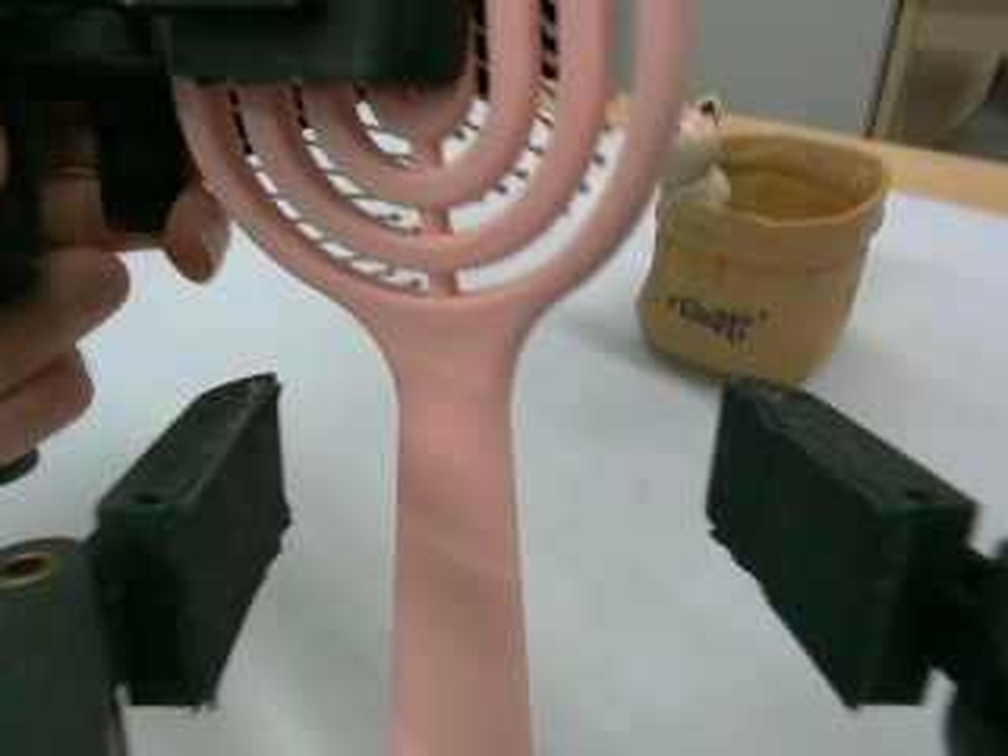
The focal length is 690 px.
> Quick check: is the small tan basket located at (x=744, y=307) narrow enough for fingers that open to 4 centimeters? Return a boolean.
false
> In comparison with the pink hairbrush, is the small tan basket located at (x=744, y=307) positioned left or right in the photo?
right
> quick depth q: does the pink hairbrush need to go farther from the cam or closer to the cam to get to the small tan basket located at (x=744, y=307)?
farther
